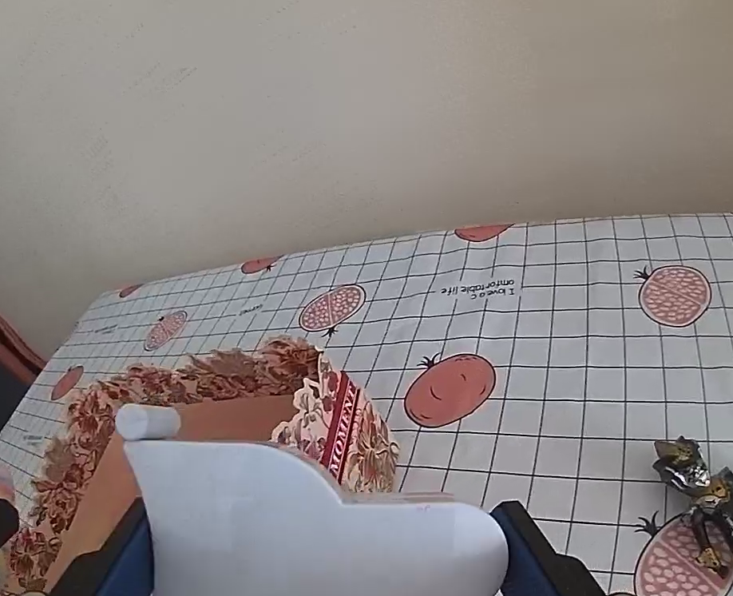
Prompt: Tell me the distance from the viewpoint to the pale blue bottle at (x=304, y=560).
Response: 9.2 cm.

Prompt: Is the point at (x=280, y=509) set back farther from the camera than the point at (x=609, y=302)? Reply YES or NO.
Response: NO.

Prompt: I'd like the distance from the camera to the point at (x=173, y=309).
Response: 64.3 cm.

